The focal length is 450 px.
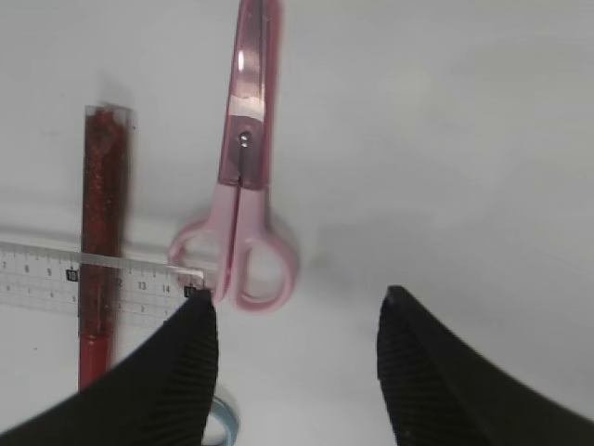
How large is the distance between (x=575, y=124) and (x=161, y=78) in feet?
0.487

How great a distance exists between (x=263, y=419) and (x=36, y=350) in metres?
0.114

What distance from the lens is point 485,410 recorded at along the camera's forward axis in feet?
0.221

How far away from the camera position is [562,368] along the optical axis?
182mm

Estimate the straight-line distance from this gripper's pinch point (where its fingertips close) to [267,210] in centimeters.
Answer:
6.6

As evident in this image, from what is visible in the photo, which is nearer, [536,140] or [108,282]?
[536,140]

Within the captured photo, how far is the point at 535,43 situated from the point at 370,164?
0.066 meters

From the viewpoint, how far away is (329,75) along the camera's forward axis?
16.3 centimetres

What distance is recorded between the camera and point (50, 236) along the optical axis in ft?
0.659

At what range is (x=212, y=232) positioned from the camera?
0.185 metres

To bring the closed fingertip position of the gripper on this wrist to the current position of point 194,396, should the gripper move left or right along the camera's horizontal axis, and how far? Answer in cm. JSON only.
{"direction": "left", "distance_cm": 2.1}

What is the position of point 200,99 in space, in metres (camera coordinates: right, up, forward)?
(-0.037, 0.040, 0.173)

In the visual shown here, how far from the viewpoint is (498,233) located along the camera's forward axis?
0.559 ft

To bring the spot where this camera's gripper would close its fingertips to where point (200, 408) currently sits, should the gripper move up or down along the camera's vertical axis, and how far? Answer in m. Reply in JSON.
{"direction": "down", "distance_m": 0.019}

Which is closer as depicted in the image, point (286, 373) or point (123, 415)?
point (123, 415)

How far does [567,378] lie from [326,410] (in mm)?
100

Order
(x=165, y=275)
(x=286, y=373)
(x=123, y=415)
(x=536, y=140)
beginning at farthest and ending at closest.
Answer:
1. (x=286, y=373)
2. (x=165, y=275)
3. (x=536, y=140)
4. (x=123, y=415)

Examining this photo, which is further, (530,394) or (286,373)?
(286,373)

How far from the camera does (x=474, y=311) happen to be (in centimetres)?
18.1

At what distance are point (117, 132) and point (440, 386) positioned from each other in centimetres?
14.6

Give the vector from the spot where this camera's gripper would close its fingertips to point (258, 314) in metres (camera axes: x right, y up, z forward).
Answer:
(-0.016, -0.020, 0.069)

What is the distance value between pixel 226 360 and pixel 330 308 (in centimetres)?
5.5

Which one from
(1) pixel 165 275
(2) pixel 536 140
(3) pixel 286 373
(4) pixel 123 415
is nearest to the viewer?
(4) pixel 123 415

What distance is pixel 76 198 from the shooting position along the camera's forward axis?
7.62 inches

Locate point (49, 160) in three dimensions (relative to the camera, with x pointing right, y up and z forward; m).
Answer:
(-0.103, 0.019, 0.190)

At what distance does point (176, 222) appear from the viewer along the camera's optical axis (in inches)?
7.46

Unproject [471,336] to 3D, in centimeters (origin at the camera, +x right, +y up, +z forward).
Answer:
(6.9, -5.3, 18.4)
